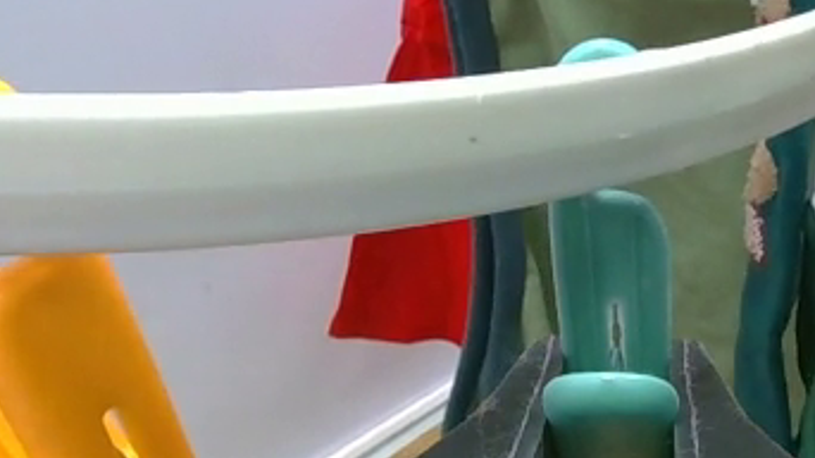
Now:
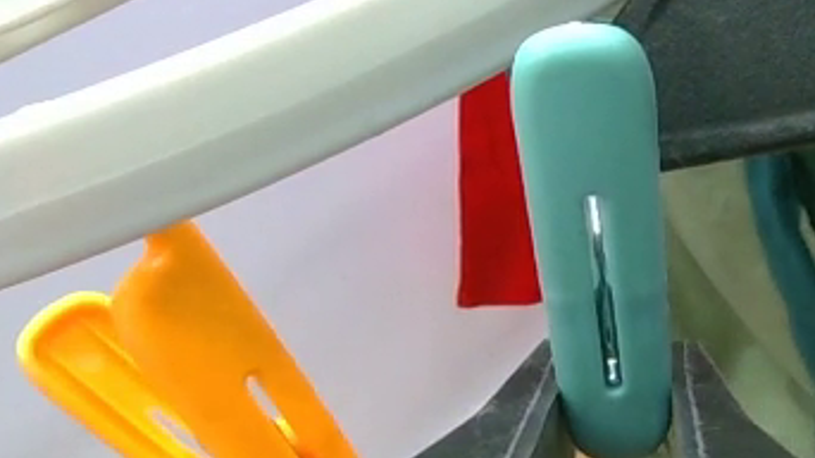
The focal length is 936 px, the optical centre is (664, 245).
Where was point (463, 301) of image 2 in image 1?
[336, 330]
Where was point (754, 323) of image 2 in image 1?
hidden
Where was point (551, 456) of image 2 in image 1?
on the gripper
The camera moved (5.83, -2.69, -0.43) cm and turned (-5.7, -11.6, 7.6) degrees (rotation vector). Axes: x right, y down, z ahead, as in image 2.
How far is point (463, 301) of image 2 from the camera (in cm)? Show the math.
Match in image 1: (336, 330)
Lens distortion: small
With the camera's turn undone = (336, 330) rotated by (5.7, 11.6, -7.6) degrees = (545, 263)
Shift in x = 545 - 463 = 82 px
Pixels from centre = 545 - 664 = -119 px
Depth = (focal length · move right - pixels from centre · move ahead) / shift = (936 · 5.83 - (-119) · (-0.43)) / 82 = (5456.88 - 51.17) / 82 = 5405.71 / 82 = 65.9 cm
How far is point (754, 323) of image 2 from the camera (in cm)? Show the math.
Match in image 1: hidden, so can't triangulate
Depth ≈ 51.1 cm
